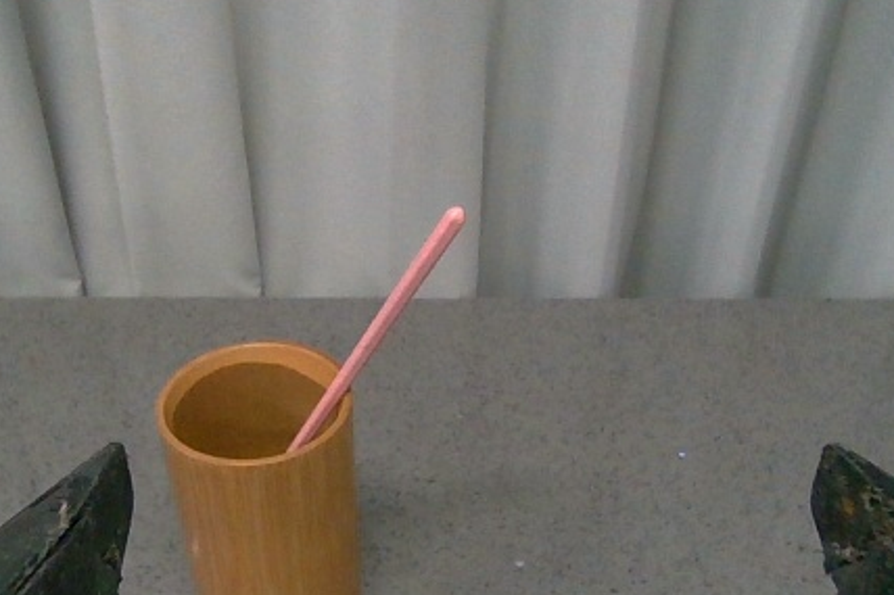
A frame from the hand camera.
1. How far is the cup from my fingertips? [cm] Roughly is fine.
24 centimeters
